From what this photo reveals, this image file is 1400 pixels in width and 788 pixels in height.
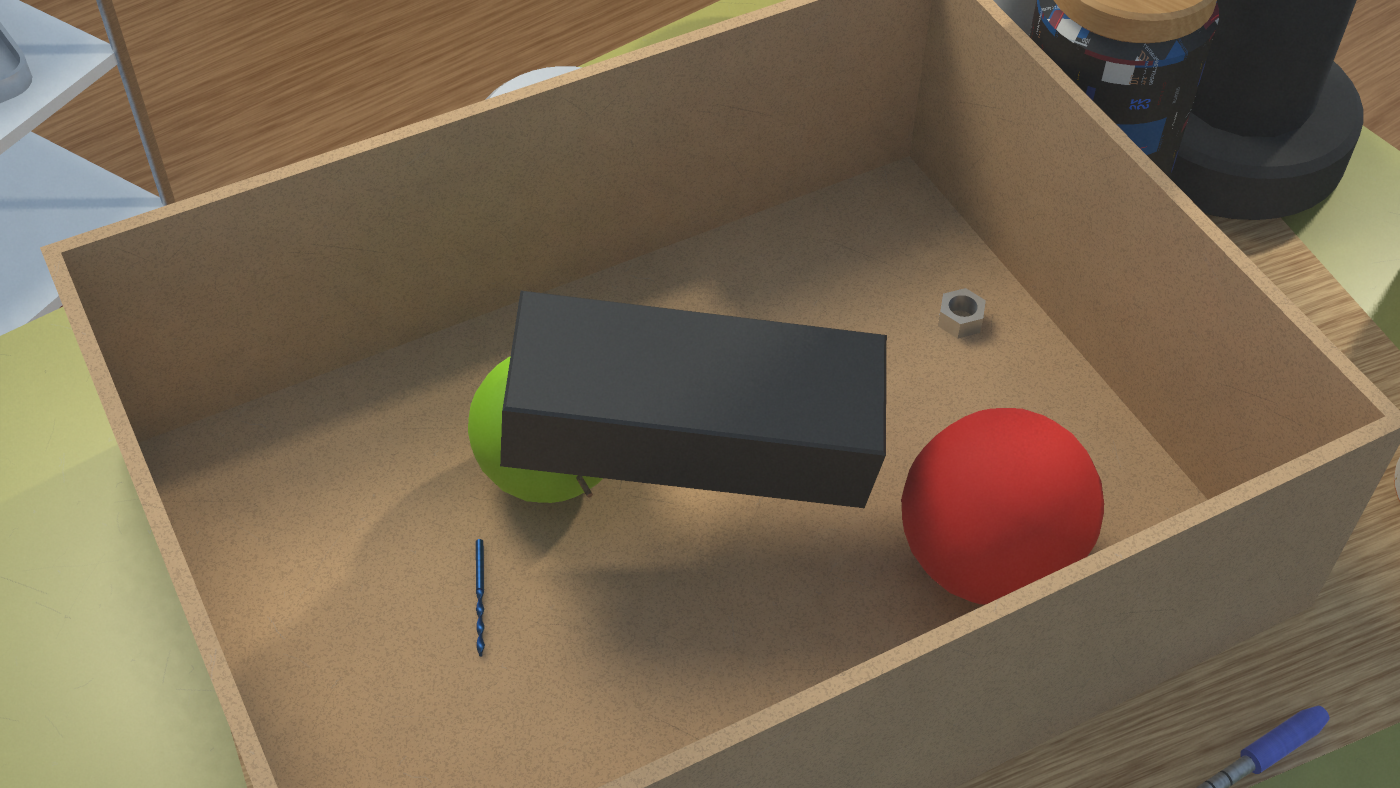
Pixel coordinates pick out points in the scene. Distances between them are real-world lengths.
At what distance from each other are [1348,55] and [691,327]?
1744 mm

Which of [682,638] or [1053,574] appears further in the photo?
[682,638]

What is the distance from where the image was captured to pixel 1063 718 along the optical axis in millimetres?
644

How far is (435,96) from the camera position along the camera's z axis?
2.07 meters

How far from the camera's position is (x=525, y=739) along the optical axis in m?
0.65

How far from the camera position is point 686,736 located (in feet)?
2.13

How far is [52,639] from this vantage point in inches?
26.61

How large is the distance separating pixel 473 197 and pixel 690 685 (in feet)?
0.74

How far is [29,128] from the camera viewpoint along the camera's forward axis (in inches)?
57.88

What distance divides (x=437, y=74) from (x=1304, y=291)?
4.823 feet

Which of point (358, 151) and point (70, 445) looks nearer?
point (358, 151)

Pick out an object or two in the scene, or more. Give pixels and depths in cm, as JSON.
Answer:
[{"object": "plug", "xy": [1271, 747], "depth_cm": 64.0}]

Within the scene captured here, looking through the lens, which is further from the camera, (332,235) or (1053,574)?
(332,235)

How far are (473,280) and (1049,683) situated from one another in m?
0.31

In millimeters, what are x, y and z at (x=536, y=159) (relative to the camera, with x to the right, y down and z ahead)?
(-69, -99, 727)

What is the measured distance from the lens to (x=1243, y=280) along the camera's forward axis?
64.4 centimetres

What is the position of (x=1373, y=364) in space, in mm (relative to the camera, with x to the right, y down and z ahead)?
(302, -13, 772)

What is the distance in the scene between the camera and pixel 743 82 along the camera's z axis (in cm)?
75.4
